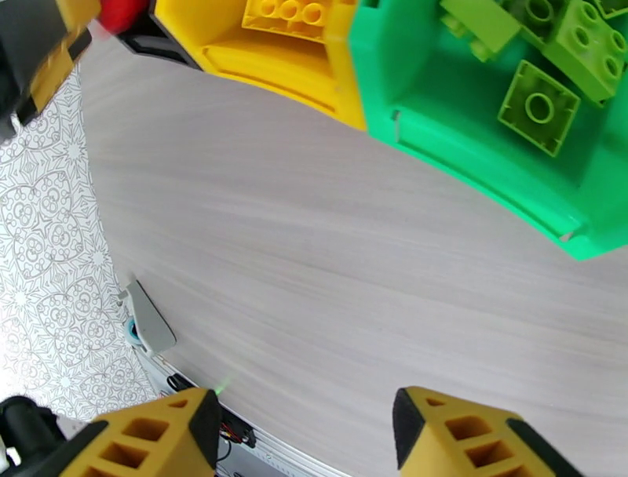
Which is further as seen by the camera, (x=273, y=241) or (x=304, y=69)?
(x=273, y=241)

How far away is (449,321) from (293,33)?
0.196 meters

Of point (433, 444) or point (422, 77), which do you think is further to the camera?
point (422, 77)

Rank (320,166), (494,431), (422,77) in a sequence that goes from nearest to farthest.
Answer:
(494,431) → (422,77) → (320,166)

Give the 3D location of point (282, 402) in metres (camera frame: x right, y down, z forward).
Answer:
(-0.034, 0.190, 0.357)

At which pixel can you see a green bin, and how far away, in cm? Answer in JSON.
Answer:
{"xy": [471, 172], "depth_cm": 12.5}

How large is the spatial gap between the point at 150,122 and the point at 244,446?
54.8 centimetres

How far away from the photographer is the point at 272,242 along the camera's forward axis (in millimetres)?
260

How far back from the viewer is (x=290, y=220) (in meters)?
0.241

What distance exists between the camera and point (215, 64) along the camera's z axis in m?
0.172

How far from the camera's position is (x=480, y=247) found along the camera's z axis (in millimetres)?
167

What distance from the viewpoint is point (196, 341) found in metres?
0.425

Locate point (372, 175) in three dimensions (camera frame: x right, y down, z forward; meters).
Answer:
(0.036, -0.039, 0.191)

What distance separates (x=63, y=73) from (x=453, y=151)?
236 millimetres

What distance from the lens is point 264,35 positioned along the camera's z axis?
0.563 feet

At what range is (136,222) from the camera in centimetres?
40.2

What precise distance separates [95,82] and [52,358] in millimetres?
559

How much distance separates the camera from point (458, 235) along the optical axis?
0.173m
